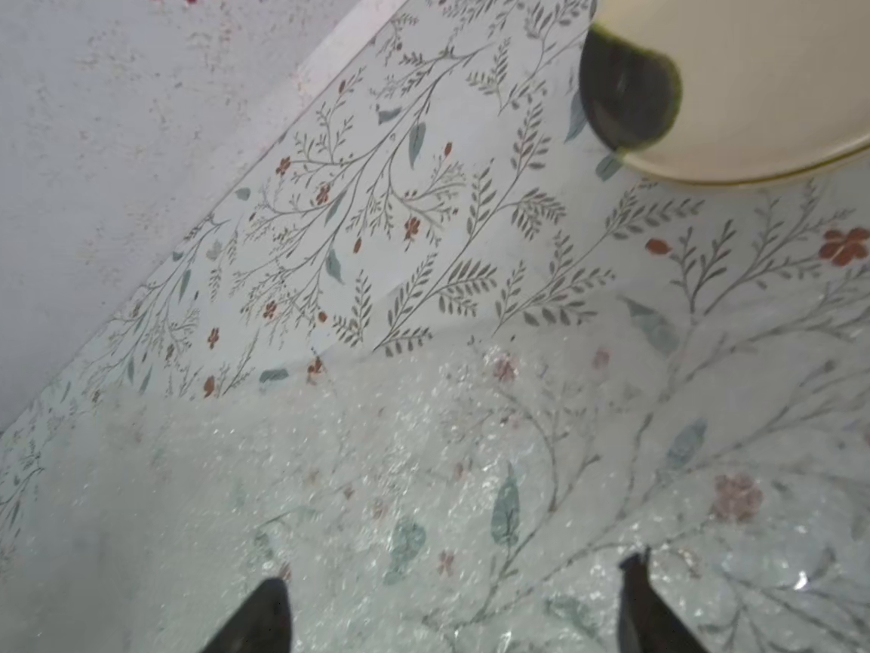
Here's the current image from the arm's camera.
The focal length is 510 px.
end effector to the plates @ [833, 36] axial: 6 in
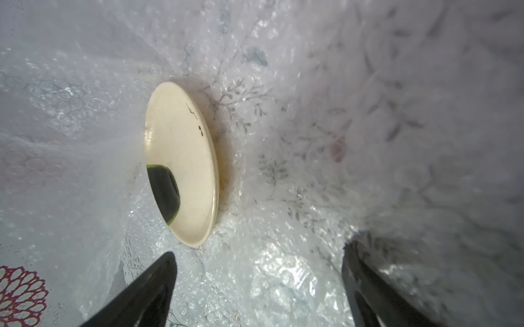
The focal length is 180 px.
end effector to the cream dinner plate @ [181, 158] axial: 5 in
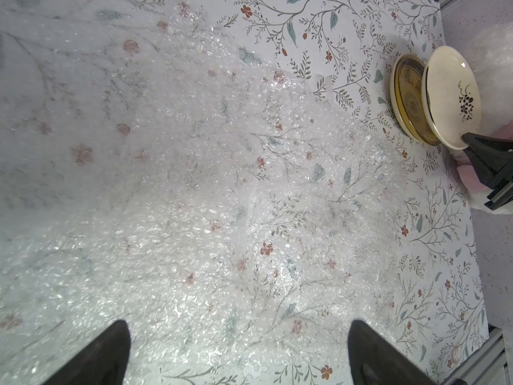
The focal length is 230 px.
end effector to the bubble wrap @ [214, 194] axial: 6 in
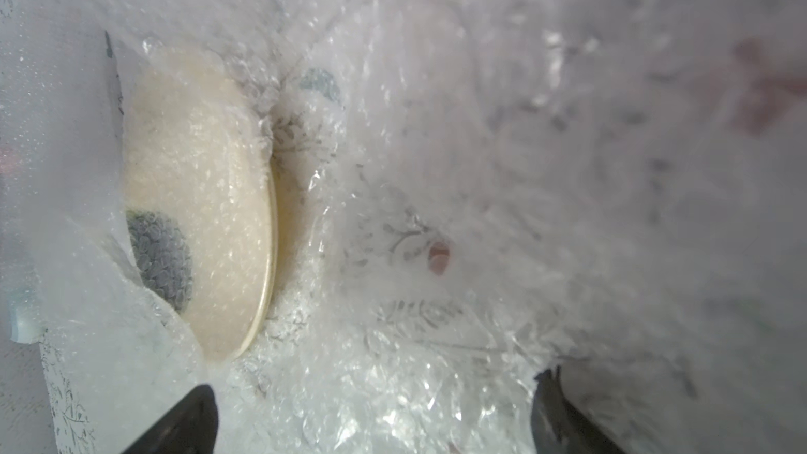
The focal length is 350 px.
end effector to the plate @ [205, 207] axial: 4 in
